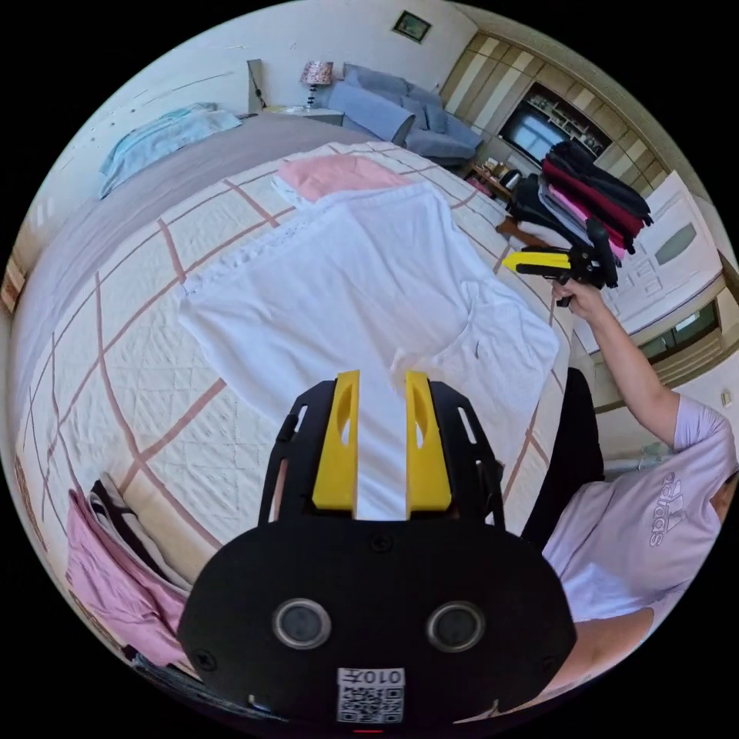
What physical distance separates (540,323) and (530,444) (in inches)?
11.38

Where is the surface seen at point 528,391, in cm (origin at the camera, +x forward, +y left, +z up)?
(36.5, -31.0, -2.7)

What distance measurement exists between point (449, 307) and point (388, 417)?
0.793ft

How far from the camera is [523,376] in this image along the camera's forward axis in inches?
14.61

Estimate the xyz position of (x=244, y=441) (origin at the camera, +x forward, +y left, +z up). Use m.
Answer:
(0.236, 0.161, -0.079)

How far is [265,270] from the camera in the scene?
31.4 cm

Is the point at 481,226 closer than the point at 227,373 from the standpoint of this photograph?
No

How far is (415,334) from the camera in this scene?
34.3 cm

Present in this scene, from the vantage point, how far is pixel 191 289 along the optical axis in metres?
0.27

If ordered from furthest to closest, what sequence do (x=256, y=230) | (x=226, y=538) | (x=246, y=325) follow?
(x=256, y=230), (x=246, y=325), (x=226, y=538)

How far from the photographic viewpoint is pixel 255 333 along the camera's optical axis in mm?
281

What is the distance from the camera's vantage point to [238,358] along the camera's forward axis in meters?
0.27

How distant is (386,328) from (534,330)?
1.209ft

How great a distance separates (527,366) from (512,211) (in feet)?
1.79

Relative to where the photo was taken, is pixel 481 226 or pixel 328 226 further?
pixel 481 226

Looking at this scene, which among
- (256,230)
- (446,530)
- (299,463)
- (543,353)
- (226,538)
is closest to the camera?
(446,530)

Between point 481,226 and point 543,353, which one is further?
point 481,226

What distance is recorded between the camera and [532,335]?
0.41 m

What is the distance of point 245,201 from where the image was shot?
14.03 inches

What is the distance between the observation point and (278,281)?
0.31m

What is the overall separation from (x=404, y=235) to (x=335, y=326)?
25.4 cm

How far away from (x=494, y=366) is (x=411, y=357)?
0.17 metres

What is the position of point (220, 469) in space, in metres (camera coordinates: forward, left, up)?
(0.216, 0.191, -0.115)
